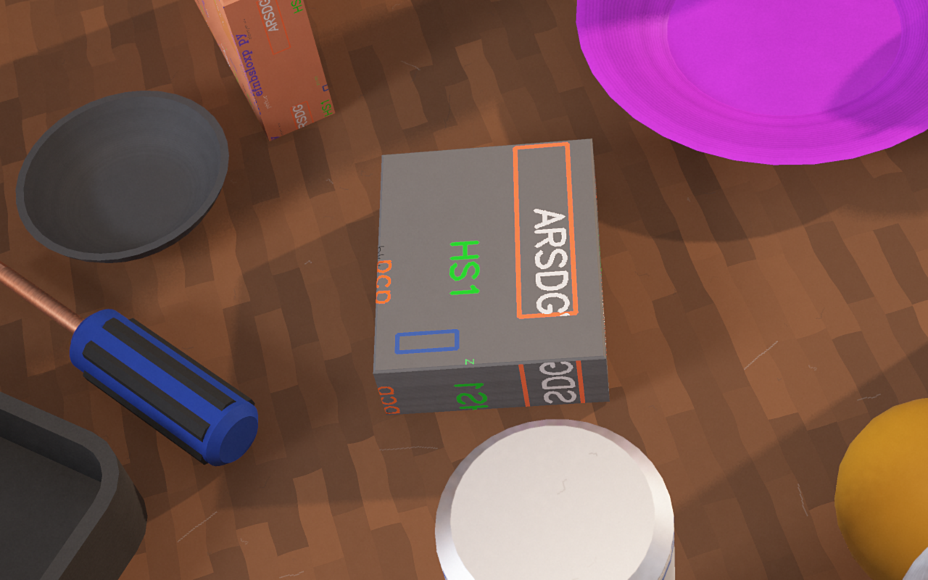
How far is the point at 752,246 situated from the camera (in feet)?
1.752

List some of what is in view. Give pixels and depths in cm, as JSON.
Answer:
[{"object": "bowl", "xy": [122, 177], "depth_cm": 58.2}, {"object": "screwdriver", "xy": [151, 378], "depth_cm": 50.3}]

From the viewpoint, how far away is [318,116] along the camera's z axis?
59.0 cm

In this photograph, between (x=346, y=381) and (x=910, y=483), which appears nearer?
(x=910, y=483)

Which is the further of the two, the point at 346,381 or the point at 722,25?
the point at 722,25

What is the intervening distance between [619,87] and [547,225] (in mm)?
76

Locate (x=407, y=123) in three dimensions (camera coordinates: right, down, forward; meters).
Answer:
(-0.022, -0.064, 0.586)

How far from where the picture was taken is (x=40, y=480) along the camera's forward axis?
1.676 ft

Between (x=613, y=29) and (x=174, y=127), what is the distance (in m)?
0.172

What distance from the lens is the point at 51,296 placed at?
1.774 feet

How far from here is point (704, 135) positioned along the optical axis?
0.545 meters

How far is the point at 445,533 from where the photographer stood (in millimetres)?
338

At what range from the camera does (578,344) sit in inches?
19.14

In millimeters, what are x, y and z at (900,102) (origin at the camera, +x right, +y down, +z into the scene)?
(156, -67, 548)

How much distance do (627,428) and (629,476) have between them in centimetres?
16.1

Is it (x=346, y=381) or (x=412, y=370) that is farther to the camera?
(x=346, y=381)

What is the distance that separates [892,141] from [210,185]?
9.64 inches

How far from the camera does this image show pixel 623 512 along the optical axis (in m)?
0.334
